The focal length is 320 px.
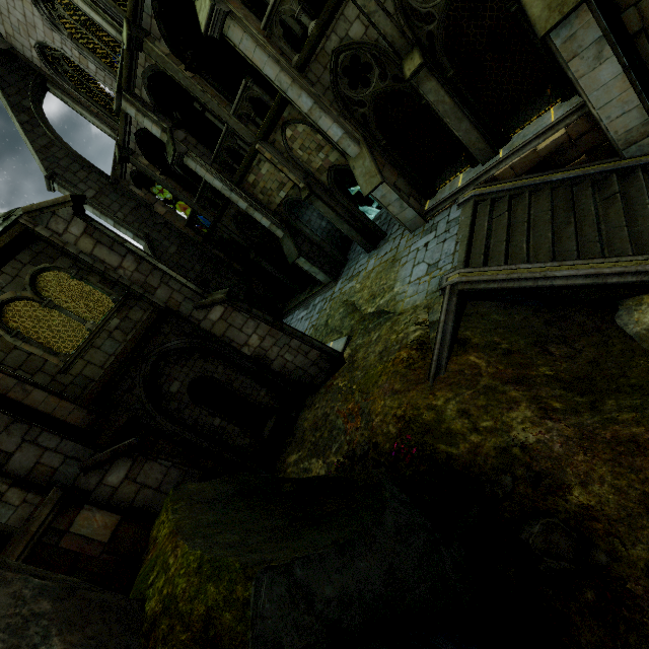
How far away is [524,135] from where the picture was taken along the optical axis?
9.62 m

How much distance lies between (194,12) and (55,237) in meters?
10.7

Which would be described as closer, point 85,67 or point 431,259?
point 431,259

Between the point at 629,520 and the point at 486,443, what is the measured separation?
195cm

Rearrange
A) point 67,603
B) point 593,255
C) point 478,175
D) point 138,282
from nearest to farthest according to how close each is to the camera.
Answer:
1. point 67,603
2. point 593,255
3. point 138,282
4. point 478,175

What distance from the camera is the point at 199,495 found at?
5355 millimetres

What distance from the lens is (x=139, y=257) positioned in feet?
27.8

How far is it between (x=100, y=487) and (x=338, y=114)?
12113 millimetres

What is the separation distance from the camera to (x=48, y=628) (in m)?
2.77

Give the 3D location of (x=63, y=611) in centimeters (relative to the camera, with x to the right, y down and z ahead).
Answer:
(-235, 258, 292)

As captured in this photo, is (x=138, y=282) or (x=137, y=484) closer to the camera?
(x=137, y=484)

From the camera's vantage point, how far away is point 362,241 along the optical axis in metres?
15.0

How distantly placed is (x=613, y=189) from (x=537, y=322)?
4.26 m

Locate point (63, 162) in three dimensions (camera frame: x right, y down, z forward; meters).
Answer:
(-13.45, -8.33, 16.72)

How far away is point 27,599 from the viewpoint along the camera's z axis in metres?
2.82

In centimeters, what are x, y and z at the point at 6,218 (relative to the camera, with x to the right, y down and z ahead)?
(-758, -253, 774)

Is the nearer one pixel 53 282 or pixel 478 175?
pixel 53 282

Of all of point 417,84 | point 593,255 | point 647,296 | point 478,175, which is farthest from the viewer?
point 478,175

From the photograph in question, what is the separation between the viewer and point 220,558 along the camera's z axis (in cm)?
322

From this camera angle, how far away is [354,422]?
26.6ft

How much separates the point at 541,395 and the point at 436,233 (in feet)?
22.0

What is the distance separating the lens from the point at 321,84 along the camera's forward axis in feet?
34.8

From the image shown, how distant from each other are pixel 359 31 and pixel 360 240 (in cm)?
734
